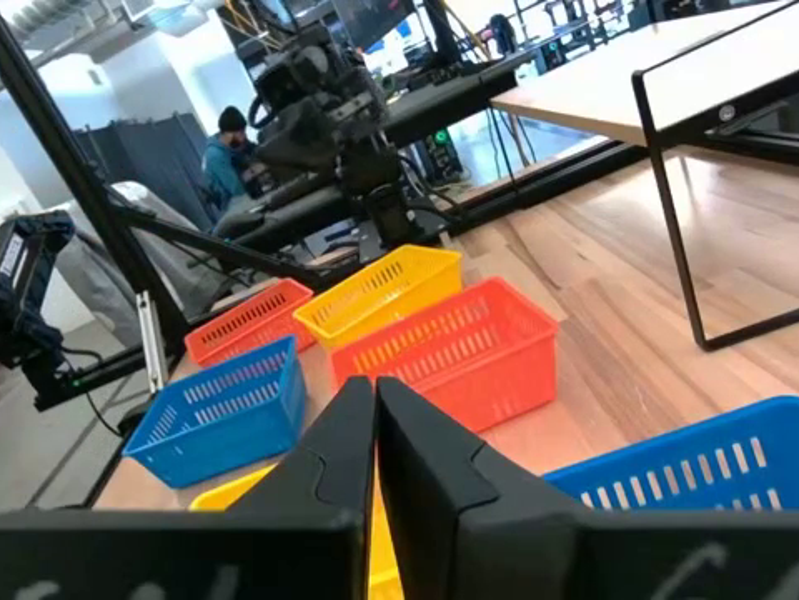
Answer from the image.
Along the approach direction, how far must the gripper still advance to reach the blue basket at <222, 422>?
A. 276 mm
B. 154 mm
A.
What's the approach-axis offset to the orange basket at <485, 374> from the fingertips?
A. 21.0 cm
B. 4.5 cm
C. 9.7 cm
A.
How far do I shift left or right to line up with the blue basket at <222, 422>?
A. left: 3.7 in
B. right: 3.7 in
A.
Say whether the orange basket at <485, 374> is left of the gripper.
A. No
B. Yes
A.
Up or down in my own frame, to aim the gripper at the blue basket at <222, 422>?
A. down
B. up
A.
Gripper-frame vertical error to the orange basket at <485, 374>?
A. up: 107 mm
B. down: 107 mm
B.
